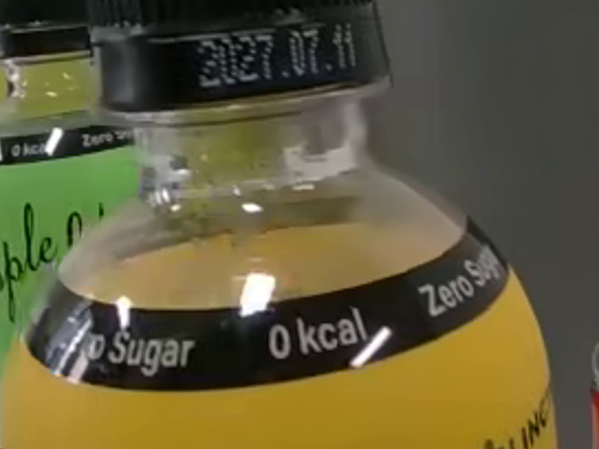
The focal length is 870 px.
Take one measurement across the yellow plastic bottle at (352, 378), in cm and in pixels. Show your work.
Actual size ≈ 5.8 cm
Edges: (1, 397), (549, 368)
Size in the image = √((549 - 1)² + (397 - 368)²) = 549 px
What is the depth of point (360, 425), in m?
0.08
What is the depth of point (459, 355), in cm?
8.3
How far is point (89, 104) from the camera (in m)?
0.23
